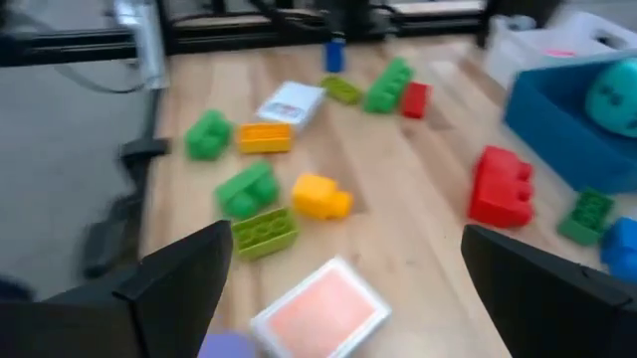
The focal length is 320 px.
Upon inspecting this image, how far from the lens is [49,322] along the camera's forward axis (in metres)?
0.043

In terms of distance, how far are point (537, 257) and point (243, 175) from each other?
0.291 metres

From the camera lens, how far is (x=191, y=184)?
0.369m

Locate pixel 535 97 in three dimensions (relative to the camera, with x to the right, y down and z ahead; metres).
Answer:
(0.273, -0.104, 0.406)

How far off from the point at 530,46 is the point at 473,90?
0.097 meters

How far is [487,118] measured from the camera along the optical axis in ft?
1.573

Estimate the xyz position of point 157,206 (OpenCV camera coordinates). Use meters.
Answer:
(-0.173, 0.028, 0.346)

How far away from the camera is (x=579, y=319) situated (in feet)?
0.213

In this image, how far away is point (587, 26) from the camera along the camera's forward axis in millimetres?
558

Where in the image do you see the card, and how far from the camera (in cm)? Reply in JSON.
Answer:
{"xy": [320, 306], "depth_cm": 26.0}

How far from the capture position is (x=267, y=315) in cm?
25.4

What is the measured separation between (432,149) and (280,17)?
1.203ft

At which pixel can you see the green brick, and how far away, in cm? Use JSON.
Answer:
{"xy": [263, 232], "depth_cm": 30.9}

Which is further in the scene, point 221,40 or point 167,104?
point 221,40

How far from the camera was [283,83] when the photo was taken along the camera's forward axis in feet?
1.725

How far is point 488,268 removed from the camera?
0.093 metres

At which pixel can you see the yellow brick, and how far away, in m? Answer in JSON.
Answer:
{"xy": [320, 195], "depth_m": 0.325}

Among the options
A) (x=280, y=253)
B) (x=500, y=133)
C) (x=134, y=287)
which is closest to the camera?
(x=134, y=287)

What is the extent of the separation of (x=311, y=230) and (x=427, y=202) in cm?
13.7

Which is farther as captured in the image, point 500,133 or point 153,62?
point 153,62
